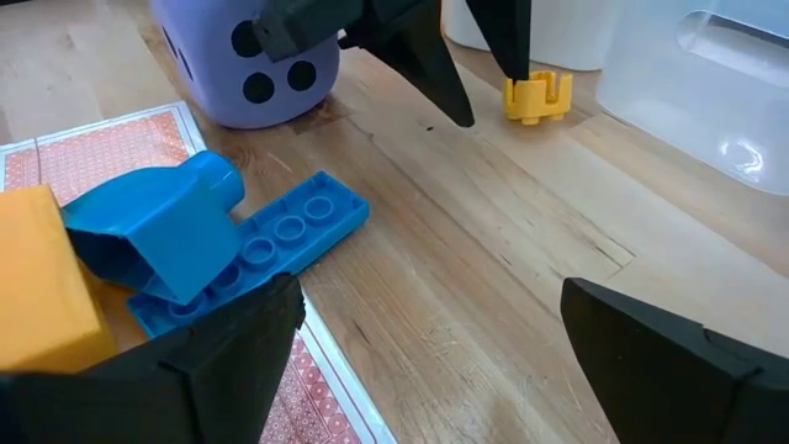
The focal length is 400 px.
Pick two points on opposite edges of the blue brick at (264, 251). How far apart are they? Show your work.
Physical size ≈ 9.6 cm
Endpoints: (146, 330), (353, 192)
Size in the image = √((353 - 146)² + (330 - 192)²) = 249 px
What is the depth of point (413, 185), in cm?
20.7
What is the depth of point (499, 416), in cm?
13.6
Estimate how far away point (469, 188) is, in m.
0.21
